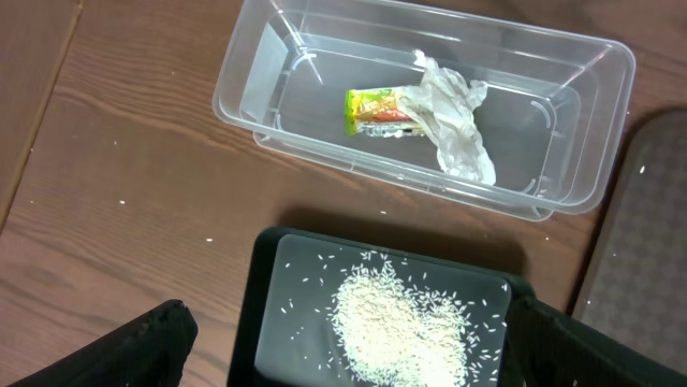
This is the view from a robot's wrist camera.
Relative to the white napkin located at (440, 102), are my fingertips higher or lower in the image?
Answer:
lower
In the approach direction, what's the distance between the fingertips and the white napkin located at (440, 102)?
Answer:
25 cm
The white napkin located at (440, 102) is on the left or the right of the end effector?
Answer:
right
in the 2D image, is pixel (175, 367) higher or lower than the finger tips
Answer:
lower
